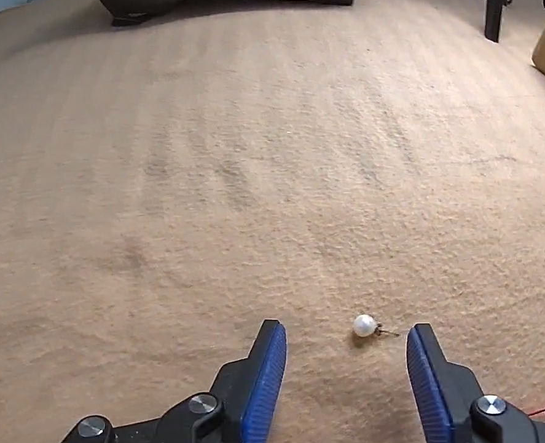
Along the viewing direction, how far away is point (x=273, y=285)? 152 mm.
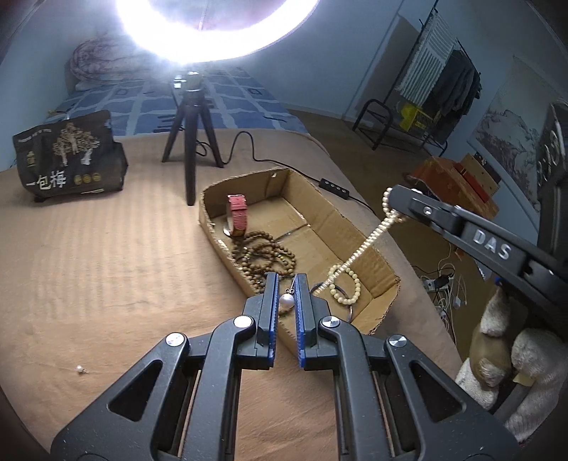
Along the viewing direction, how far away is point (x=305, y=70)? 1459 mm.
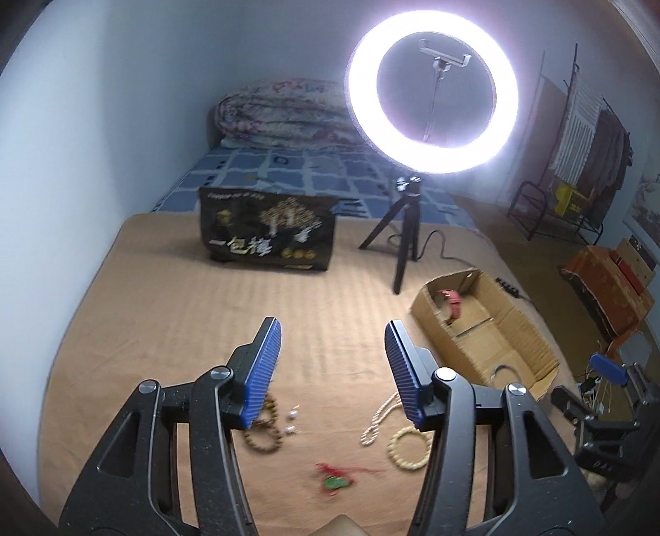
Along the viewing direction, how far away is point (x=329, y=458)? 225 mm.
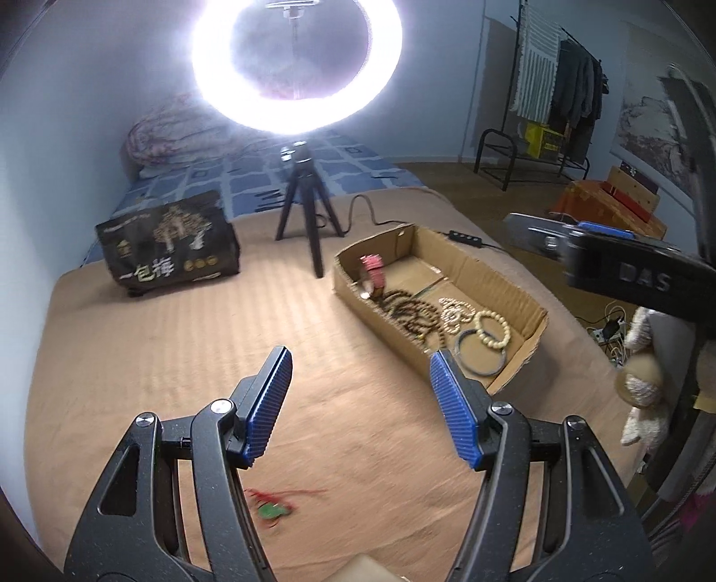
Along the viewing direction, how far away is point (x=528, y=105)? 1384 mm.
